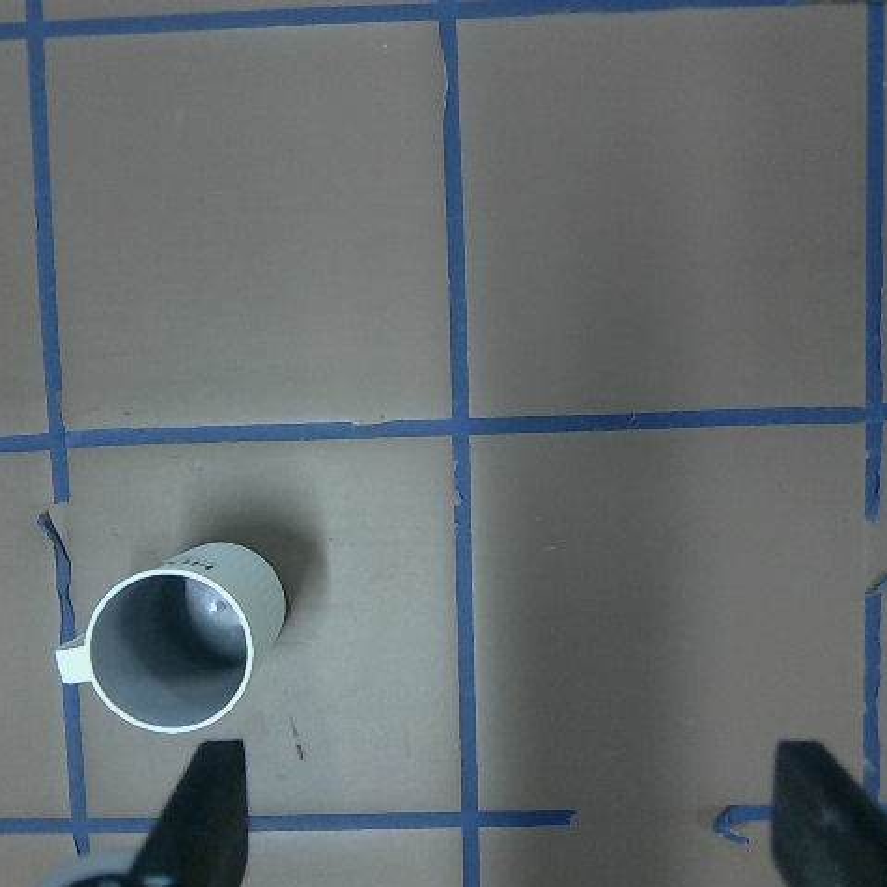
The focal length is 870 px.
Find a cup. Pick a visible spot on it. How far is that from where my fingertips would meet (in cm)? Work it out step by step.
Where the fingertips would meet: pixel (503, 762), depth ≈ 16.0 cm
Cup: pixel (172, 643), depth ≈ 50.6 cm
Ahead = object depth - fingertip depth = 50.6 - 16.0 = 34.6 cm
Right of the fingertips ≈ -16.6 cm
Down from the fingertips ≈ 5.5 cm
Straight-line distance = √(ahead² + right² + down²) = √(34.6² + (-16.6)² + 5.5²) = 38.8 cm
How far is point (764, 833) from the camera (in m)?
0.521
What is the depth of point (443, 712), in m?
0.522
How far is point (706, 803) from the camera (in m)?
0.521
